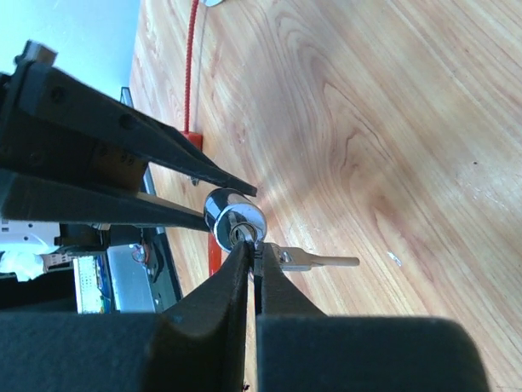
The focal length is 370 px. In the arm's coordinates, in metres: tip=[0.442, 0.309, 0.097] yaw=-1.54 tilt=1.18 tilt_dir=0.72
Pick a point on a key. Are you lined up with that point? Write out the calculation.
Key: pixel (297, 260)
Going straight down, the gripper lands at: (386, 234)
Offset right in the picture ≈ 0.003 m
Offset up in the picture ≈ -0.006 m
Picture right, in the arm's axes = (cos(yaw), sin(yaw)) = (cos(-1.54), sin(-1.54)) = (0.031, -1.000)
Picture up, in the arm's axes = (-sin(yaw), cos(yaw)) = (1.000, 0.031)
Move = offset right * picture right + offset up * picture up = 0.003 * (0.031, -1.000) + (-0.006) * (1.000, 0.031) = (-0.006, -0.003) m
New position = tip + move = (0.442, 0.309) + (-0.006, -0.003) = (0.436, 0.306) m
Length of the move = sqrt((-0.006)^2 + (-0.003)^2) = 0.007 m
Lined up (within 0.02 m)? 0.007 < 0.02, so yes
